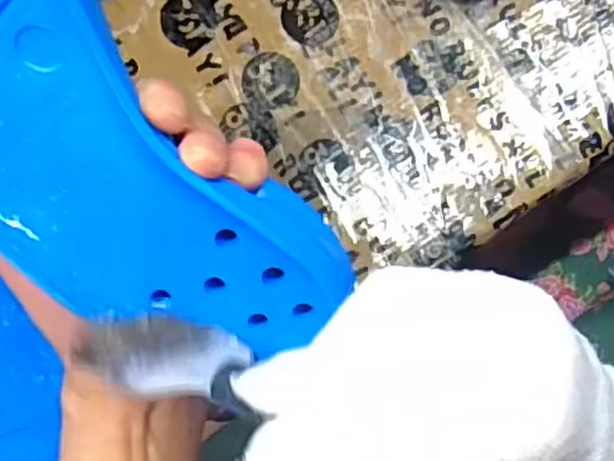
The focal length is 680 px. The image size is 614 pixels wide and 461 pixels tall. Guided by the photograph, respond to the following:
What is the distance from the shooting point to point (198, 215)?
0.266m

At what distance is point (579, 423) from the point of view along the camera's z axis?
7.16 inches

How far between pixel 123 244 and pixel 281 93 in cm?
18.8

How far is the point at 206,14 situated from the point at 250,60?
3.8 cm

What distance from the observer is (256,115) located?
435 millimetres

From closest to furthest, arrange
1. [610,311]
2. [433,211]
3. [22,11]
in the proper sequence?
[22,11]
[433,211]
[610,311]

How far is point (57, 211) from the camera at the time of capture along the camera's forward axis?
0.273m

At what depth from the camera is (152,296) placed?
280mm

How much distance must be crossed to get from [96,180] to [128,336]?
0.056 metres

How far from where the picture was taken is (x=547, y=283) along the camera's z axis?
0.504 meters

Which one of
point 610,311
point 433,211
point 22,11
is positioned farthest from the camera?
point 610,311

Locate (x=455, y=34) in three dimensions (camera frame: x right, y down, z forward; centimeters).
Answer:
(9.1, -11.8, 41.3)

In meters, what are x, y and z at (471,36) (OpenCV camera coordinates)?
(0.100, -0.116, 0.411)

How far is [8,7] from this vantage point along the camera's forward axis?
253 mm

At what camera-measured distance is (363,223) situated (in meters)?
0.415

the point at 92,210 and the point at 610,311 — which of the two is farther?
the point at 610,311

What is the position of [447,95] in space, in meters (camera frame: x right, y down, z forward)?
(0.086, -0.081, 0.411)

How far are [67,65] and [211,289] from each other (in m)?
0.087

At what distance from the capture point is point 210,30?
44.5cm

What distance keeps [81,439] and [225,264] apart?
4.13 inches

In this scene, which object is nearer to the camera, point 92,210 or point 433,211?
point 92,210
